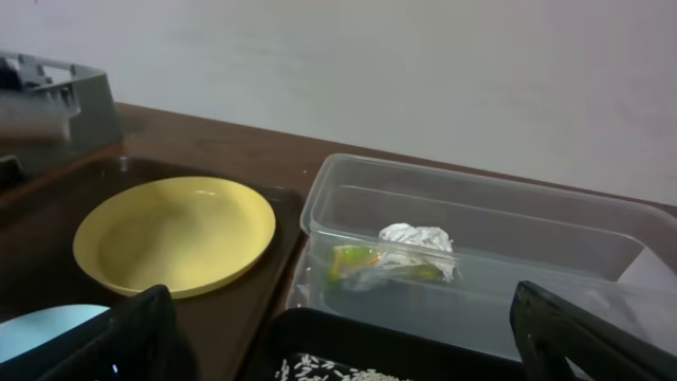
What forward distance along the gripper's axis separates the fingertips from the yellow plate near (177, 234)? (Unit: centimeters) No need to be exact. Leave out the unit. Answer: 23
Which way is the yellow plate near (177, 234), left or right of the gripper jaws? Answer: left
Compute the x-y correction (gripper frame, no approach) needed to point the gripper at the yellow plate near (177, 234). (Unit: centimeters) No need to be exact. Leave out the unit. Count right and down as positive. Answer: [-17, 12]
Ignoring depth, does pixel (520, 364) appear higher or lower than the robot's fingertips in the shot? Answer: lower
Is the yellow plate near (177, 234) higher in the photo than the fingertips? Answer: yes
